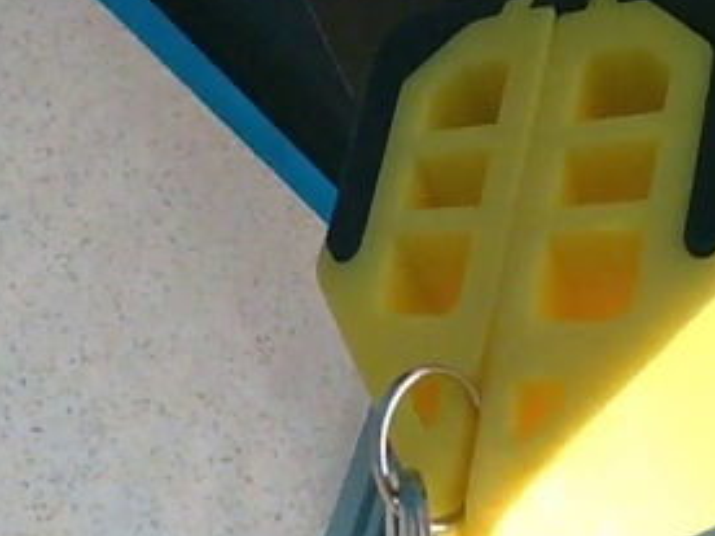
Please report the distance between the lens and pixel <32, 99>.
21.7in.
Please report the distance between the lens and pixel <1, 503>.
15.9in.
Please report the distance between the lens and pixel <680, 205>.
3.8in.
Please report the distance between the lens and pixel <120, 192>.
21.9in.
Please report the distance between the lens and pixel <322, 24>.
6.3in.
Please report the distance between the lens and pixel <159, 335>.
20.4in.
